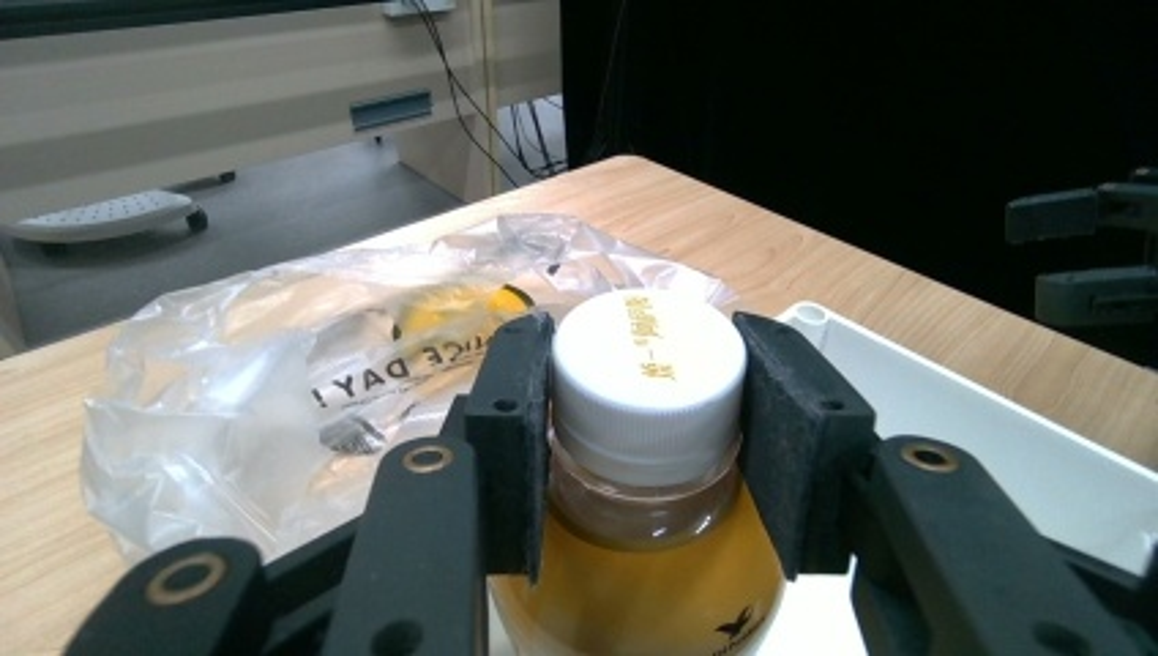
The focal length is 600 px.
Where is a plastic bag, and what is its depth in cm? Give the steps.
Pixel: (296, 364)
Edges: (86, 496), (594, 230)
Size in the image = √((594 - 86)² + (496 - 230)²) = 573 px
Physical size ≈ 27.7 cm
Depth = focal length × physical size / size in the image = 600 × 27.7 / 573 = 29.0 cm
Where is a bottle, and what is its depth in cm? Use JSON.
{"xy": [662, 578], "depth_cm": 8.1}
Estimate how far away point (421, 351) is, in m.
0.371
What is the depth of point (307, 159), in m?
2.136
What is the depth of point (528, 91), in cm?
172.9
